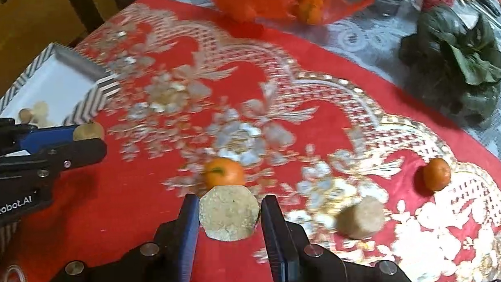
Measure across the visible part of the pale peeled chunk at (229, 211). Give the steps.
Physical span: about 2.8 cm
Edges: (229, 185), (229, 241)
Span in the image = 241 - 185 = 56 px
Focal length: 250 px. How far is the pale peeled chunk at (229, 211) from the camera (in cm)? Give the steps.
Distance from the camera = focal length * physical span / span in the image = 250 * 2.8 / 56 = 12.5 cm
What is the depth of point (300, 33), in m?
0.327
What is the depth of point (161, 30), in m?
0.366
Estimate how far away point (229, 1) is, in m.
0.335
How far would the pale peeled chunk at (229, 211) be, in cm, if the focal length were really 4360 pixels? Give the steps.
Distance from the camera = focal length * physical span / span in the image = 4360 * 2.8 / 56 = 218.0 cm
